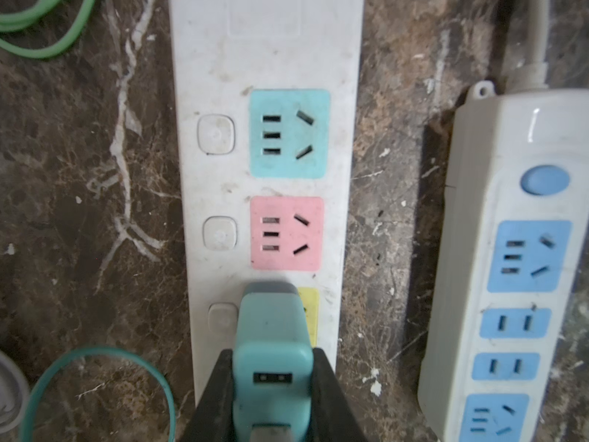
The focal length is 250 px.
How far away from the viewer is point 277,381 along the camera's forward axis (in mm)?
78

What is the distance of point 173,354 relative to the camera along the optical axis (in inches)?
6.28

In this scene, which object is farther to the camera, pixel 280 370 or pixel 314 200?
pixel 314 200

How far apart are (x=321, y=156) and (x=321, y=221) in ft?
0.090

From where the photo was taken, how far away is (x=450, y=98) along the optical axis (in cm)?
13.9

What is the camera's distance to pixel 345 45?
102 millimetres

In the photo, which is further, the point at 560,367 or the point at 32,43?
the point at 560,367

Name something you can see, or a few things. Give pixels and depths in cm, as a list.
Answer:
- long white power strip (265, 46): 10.0 cm
- teal plug (271, 345): 7.6 cm
- smaller strip (518, 267): 13.0 cm
- light-blue socket (289, 133): 10.7 cm
- pink socket (288, 232): 11.6 cm

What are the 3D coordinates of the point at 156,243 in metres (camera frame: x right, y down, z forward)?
(-0.085, 0.013, 0.143)

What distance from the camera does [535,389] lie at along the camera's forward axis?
0.145 meters

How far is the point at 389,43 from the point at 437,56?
0.084 feet

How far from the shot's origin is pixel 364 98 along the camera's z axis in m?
0.136

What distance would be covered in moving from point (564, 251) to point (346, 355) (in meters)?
0.123

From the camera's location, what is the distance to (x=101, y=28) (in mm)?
118

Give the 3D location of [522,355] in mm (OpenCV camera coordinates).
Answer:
(117, 65, 140)

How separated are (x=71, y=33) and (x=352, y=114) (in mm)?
145

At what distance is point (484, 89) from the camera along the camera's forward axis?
0.443 feet

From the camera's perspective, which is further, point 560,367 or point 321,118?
point 560,367
